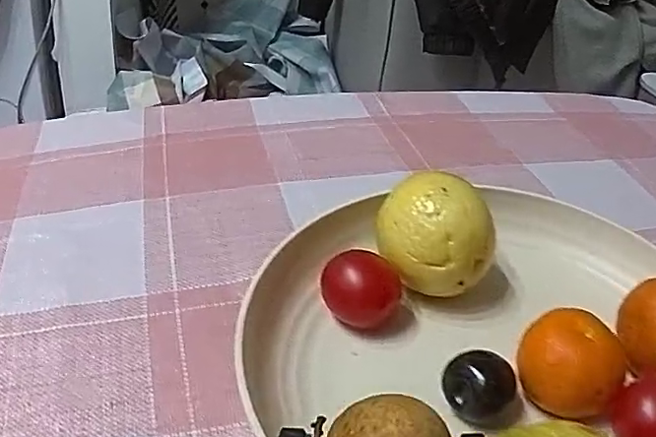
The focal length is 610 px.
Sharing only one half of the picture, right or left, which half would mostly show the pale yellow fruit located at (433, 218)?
Right

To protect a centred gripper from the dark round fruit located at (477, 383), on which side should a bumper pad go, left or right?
Right

